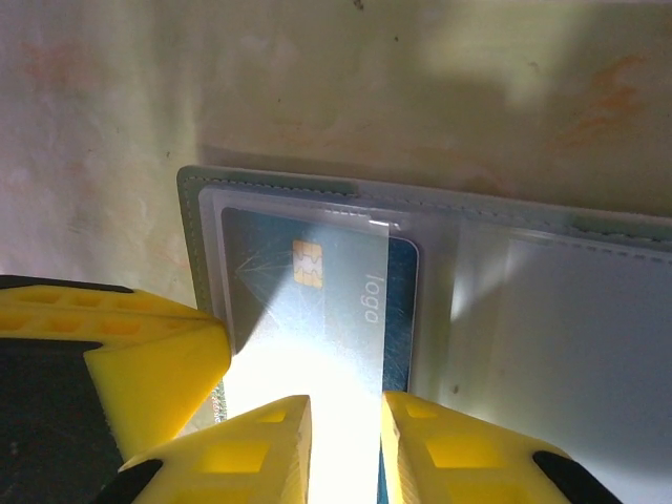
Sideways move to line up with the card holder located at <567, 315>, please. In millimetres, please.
right: 39
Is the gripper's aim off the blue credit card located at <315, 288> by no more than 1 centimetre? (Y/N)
N
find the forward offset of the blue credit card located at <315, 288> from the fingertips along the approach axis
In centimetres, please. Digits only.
1.6
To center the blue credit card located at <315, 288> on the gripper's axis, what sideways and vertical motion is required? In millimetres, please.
left: 7 and up: 23
